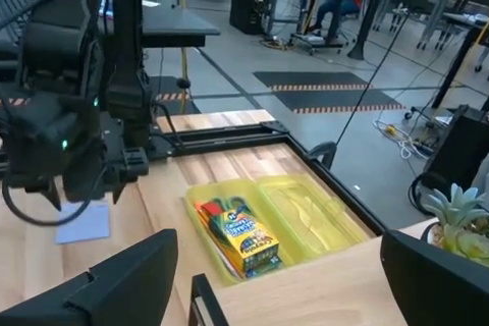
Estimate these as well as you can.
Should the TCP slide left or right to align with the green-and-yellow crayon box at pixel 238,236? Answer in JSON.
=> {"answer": "left"}
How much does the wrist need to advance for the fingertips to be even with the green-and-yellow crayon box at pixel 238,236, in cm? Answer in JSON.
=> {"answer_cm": 36.4}
